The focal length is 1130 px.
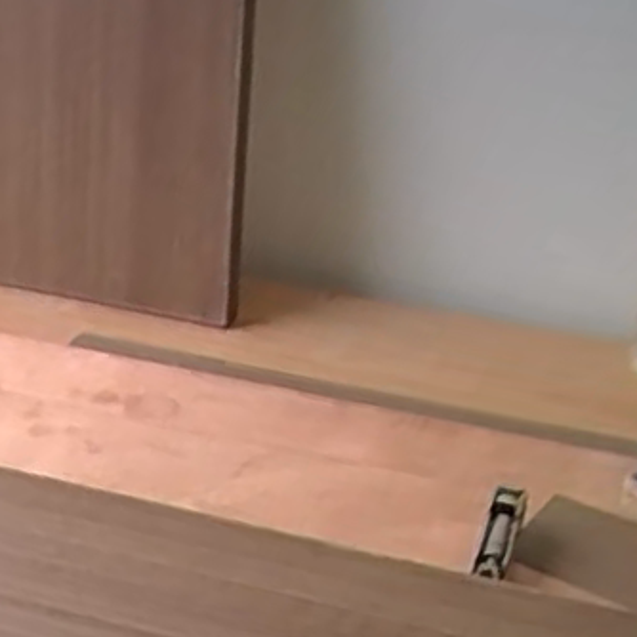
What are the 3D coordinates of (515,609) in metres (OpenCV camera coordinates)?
(0.078, 0.115, 0.447)

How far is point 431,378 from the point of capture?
68.5 cm

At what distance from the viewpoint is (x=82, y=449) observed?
0.59 meters

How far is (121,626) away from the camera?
0.43 meters

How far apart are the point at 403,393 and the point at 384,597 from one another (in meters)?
0.23

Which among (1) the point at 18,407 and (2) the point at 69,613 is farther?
(1) the point at 18,407

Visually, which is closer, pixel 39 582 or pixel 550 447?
pixel 39 582

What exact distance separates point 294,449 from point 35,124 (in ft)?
1.03

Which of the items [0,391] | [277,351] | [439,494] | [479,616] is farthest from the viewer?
[277,351]

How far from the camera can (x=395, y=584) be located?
45.8 cm

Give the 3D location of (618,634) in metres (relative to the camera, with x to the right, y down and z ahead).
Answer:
(0.116, 0.122, 0.438)

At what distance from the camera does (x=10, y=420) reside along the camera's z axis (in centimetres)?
60.8

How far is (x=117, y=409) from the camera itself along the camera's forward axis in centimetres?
62.6

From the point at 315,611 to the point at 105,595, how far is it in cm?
8.4

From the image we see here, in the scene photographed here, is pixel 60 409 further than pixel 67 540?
Yes

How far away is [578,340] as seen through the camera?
74.2 centimetres

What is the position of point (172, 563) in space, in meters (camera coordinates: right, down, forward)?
(-0.060, 0.101, 0.465)

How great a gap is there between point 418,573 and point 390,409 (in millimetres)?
183

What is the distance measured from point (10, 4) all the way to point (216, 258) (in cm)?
21.1

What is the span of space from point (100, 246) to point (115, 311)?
0.06 m

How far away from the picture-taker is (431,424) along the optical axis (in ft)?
2.05

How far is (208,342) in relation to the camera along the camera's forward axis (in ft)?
2.31

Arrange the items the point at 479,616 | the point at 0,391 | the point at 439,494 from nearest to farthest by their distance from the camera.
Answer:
the point at 479,616 < the point at 439,494 < the point at 0,391
